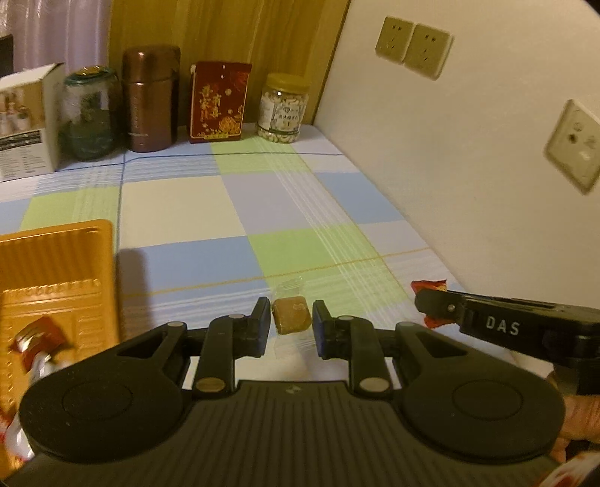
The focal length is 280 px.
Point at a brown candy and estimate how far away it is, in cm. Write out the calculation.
Pixel: (290, 311)
Edges: (288, 297), (295, 332)
Span in pixels = √((295 − 288)² + (332 − 297)²) = 36 px
True span ≈ 1.9 cm
Depth = focal length × true span / span in pixels = 280 × 1.9 / 36 = 14.8 cm
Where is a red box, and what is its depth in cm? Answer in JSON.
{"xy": [219, 85], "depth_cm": 44.6}
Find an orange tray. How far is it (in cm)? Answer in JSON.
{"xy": [57, 272], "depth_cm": 23.4}
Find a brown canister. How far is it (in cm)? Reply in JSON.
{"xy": [150, 68], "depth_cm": 36.6}
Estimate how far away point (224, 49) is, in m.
0.47
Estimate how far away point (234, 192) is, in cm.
42.8
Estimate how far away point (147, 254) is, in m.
0.31
